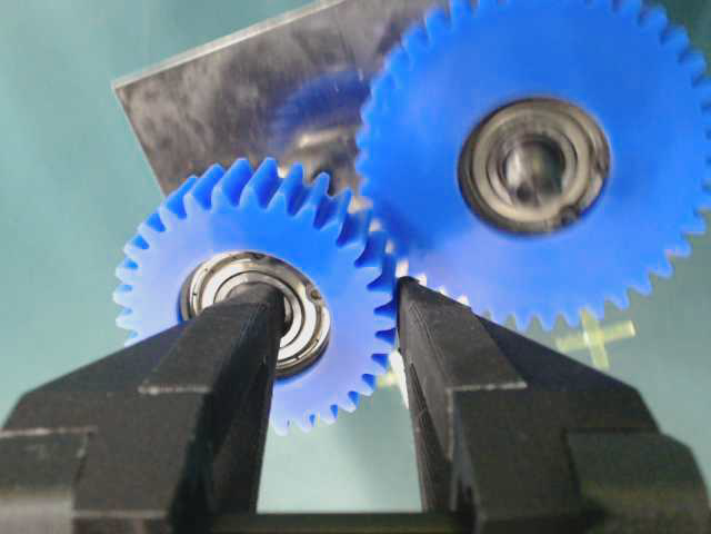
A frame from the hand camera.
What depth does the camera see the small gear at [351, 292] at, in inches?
6.5 inches
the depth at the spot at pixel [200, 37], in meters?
0.232 meters
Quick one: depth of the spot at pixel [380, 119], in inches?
6.9 inches
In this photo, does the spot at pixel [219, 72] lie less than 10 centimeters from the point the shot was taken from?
No
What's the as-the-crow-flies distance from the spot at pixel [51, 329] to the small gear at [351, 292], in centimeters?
17.9 centimeters
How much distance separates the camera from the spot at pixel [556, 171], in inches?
6.8 inches
